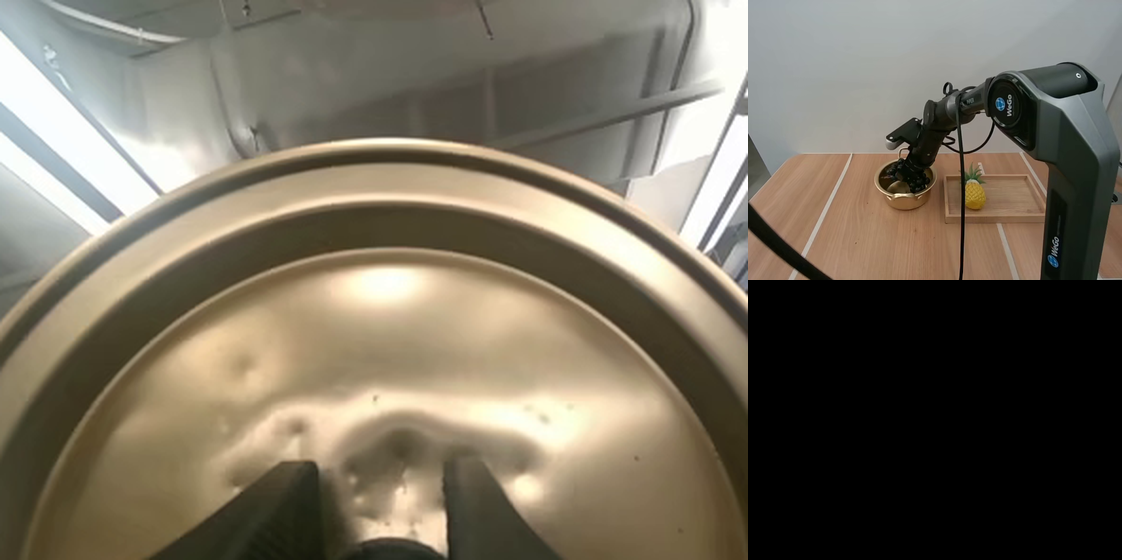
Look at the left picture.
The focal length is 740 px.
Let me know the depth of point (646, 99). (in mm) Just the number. 2167
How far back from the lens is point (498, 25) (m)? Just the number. 1.976
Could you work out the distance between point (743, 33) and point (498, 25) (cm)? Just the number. 71.1
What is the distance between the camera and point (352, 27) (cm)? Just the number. 206.7
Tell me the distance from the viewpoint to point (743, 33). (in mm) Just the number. 2000
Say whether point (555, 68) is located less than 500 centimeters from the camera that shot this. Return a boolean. True
